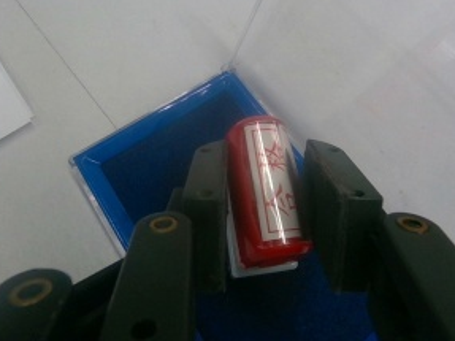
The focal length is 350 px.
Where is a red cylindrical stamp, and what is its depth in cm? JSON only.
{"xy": [262, 165], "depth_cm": 9.3}
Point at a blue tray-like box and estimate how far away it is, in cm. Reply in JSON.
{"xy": [281, 305], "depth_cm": 12.9}
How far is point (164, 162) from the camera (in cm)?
14.8
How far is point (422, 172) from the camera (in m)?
0.17
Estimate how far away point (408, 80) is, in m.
0.19
